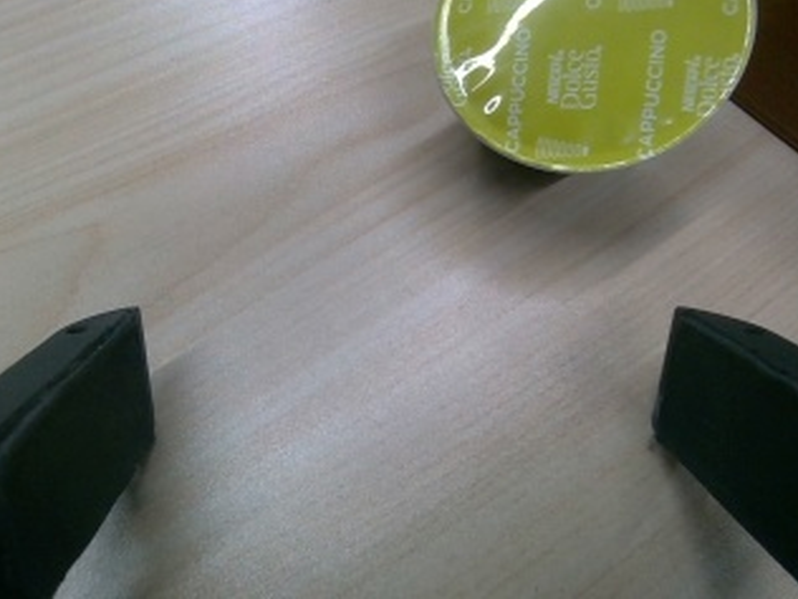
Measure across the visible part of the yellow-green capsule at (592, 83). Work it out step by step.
Real span ≈ 5.0 cm
Edge pixels: (443, 83), (736, 83)
Span in pixels = 736 - 443 = 293 px
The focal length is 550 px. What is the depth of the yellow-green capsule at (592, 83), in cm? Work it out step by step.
Depth = focal length × real span / span in pixels = 550 × 5.0 / 293 = 9.4 cm
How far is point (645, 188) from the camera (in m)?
0.131
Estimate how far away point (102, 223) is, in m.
0.126
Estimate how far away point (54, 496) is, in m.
0.064
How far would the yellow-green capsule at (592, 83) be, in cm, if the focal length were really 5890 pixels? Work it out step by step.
Depth = focal length × real span / span in pixels = 5890 × 5.0 / 293 = 100.5 cm
